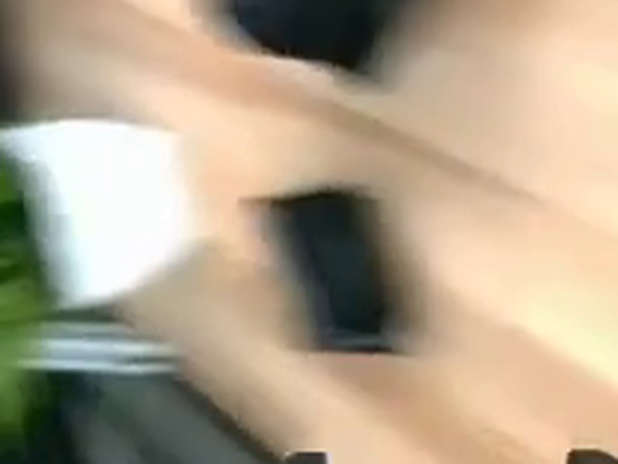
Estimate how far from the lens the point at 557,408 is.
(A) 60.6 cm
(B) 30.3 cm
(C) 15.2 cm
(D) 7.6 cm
B
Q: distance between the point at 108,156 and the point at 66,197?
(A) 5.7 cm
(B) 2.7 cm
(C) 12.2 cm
B
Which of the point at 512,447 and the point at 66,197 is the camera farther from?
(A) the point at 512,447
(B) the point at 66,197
B
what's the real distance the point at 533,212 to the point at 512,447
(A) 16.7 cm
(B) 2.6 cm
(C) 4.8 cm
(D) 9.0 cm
D
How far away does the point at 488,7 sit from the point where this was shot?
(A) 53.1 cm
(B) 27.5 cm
B
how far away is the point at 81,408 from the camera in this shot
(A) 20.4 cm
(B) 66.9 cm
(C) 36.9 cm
B
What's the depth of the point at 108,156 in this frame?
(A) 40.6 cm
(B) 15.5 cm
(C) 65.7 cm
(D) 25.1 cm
A
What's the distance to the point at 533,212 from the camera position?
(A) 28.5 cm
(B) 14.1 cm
A
